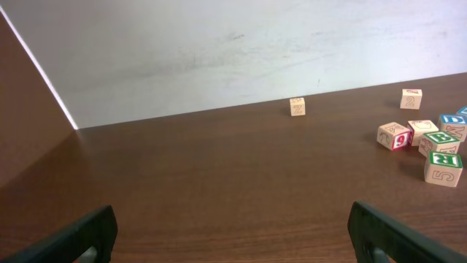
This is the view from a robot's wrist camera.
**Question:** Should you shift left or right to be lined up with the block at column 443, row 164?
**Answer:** right

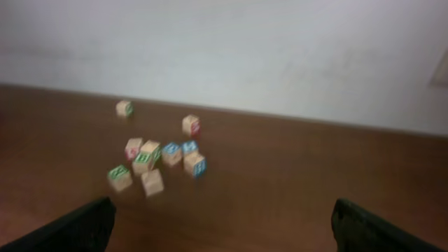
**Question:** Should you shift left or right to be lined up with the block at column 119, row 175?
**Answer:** left

